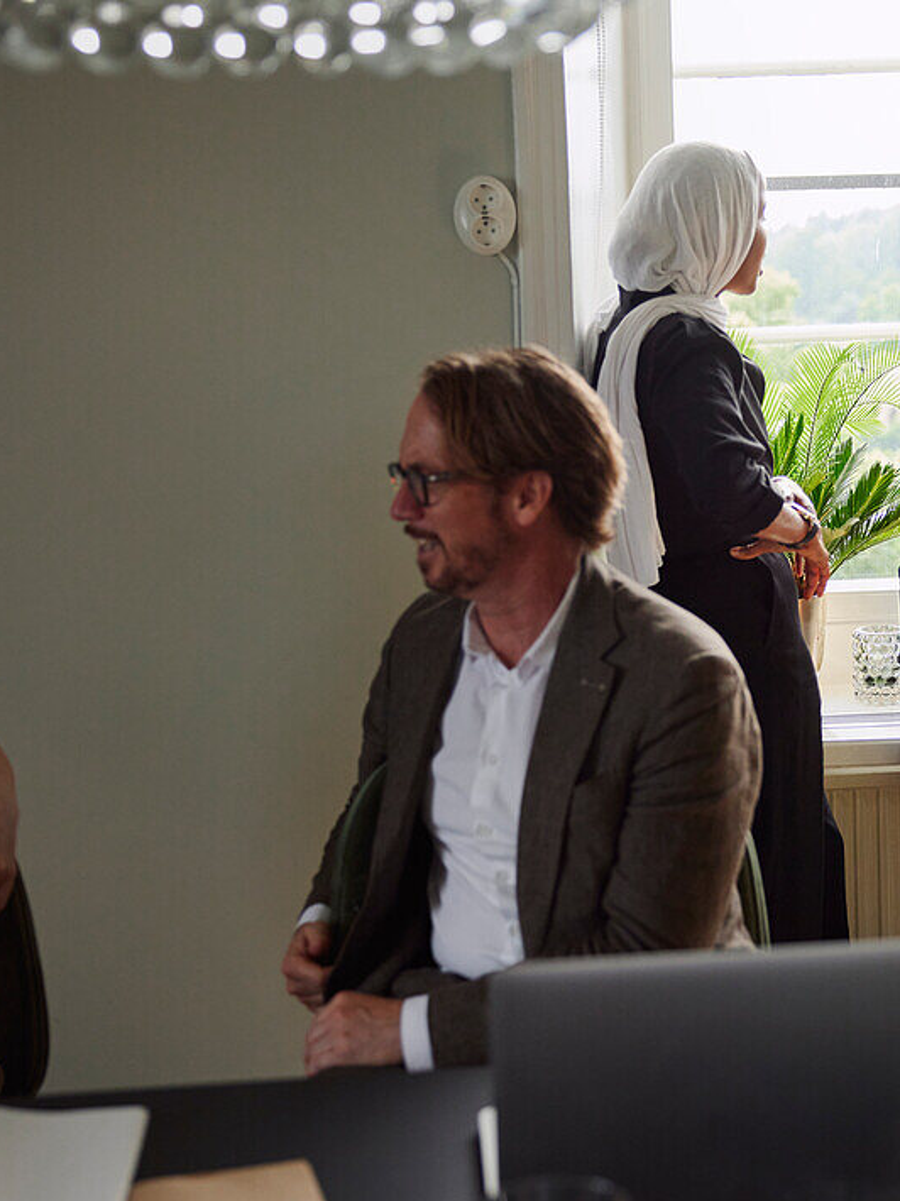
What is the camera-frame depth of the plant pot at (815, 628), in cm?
323.4
